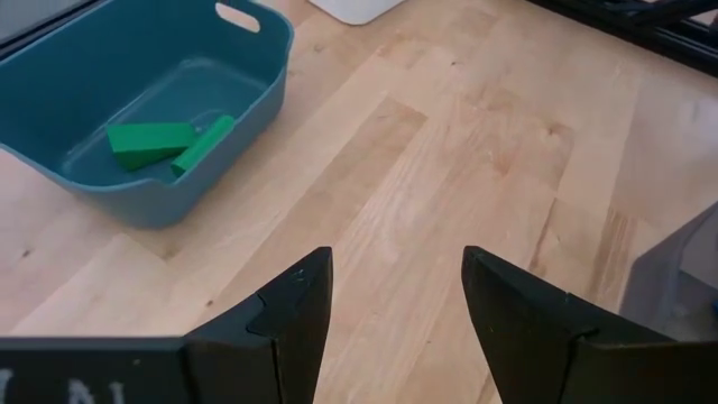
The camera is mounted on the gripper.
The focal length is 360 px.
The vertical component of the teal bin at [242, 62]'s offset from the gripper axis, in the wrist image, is 2.6 in up.
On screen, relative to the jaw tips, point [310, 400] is lower.
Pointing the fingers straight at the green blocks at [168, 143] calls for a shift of 6.7 in left and 0.1 in up.
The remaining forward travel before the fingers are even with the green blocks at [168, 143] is 7.9 in.
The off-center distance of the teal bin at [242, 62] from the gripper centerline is 4.9 in left.
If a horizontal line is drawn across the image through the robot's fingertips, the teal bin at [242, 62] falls above it.
